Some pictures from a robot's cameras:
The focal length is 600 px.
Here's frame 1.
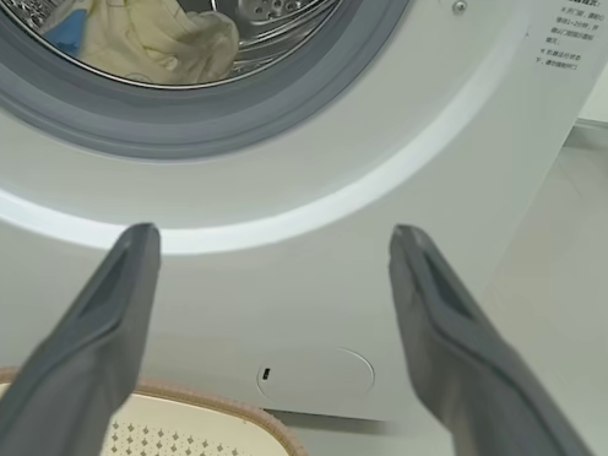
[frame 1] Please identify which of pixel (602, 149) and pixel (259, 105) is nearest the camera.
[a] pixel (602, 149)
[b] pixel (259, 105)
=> b
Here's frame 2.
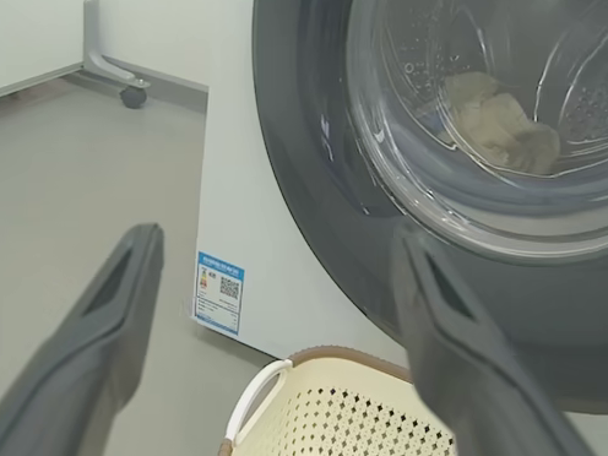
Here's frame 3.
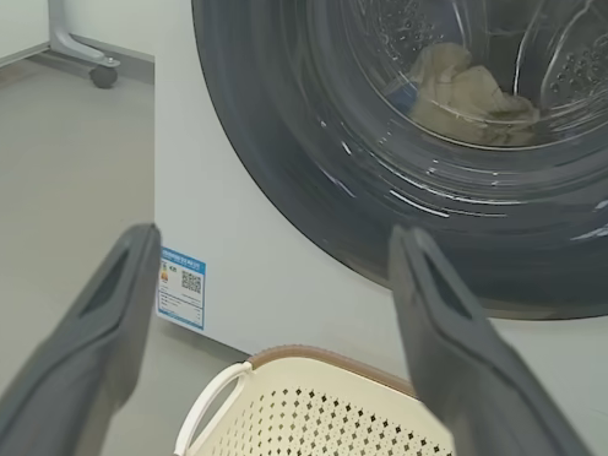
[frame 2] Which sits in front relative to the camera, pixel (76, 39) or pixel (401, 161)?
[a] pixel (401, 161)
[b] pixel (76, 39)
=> a
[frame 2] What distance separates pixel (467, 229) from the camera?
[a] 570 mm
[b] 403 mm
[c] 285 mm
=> a
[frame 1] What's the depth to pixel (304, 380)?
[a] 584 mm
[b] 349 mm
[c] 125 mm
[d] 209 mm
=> a
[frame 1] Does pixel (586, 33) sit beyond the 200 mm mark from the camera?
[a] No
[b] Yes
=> b
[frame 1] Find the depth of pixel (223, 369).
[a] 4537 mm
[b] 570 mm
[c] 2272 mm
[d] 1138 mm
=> b
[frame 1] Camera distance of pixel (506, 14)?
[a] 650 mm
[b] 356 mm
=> b
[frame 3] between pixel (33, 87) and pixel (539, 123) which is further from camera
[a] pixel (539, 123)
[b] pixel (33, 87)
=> b
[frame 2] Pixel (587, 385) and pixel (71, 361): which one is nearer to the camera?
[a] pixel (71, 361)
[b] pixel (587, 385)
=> a
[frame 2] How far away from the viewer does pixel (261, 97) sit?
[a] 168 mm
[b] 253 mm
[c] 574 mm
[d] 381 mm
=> c
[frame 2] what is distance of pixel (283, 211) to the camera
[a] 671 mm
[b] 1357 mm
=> a
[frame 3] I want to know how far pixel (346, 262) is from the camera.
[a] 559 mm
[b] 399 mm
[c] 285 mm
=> a
